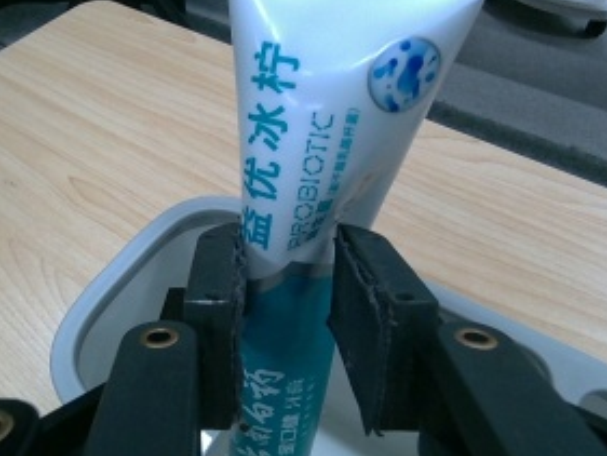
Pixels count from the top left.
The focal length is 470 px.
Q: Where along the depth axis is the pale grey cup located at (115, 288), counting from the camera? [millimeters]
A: 127
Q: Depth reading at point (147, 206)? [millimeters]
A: 283
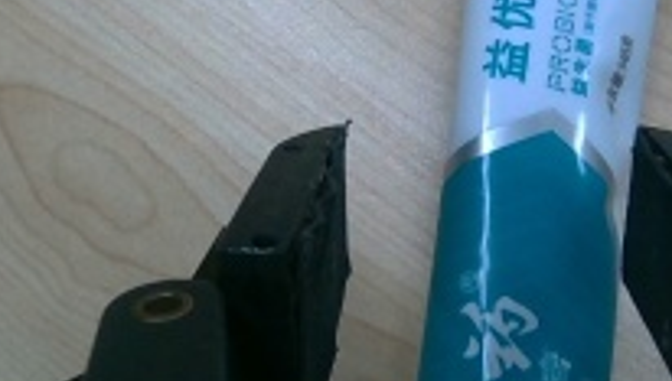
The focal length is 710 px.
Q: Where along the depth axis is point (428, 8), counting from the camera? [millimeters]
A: 149
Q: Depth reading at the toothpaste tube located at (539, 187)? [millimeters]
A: 120
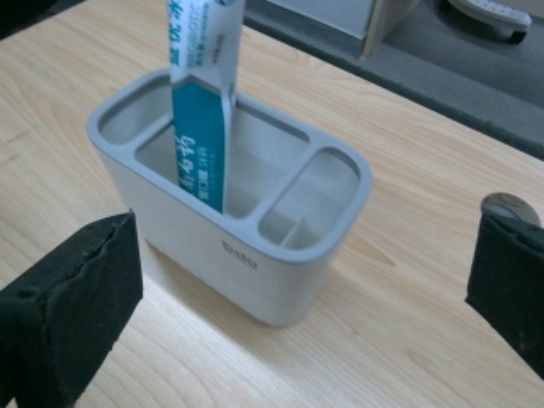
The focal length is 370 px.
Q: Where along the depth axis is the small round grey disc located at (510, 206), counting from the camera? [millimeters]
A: 324
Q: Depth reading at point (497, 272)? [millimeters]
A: 80
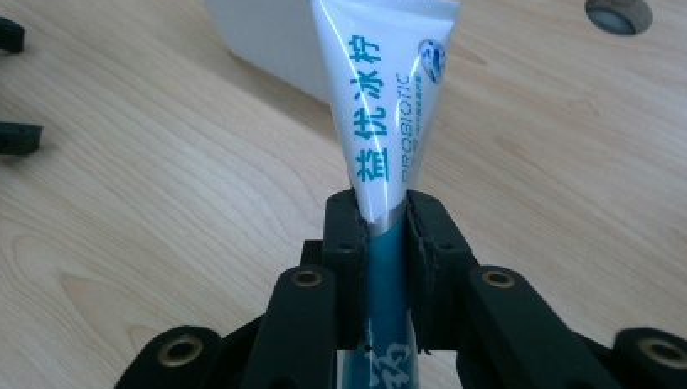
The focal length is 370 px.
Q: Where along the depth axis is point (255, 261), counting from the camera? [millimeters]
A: 220
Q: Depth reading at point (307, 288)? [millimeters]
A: 67
